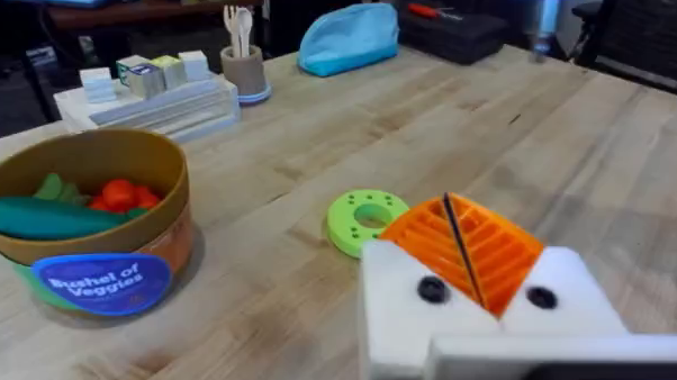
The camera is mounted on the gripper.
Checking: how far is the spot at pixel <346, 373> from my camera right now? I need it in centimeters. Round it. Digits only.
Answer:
29
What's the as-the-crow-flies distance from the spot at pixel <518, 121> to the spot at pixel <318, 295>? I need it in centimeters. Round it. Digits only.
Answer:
45
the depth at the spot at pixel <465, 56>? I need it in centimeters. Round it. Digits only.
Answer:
78
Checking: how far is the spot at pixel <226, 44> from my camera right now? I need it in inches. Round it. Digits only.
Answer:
124
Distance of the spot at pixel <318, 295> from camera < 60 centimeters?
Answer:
Yes.
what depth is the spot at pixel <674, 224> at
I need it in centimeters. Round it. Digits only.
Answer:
45
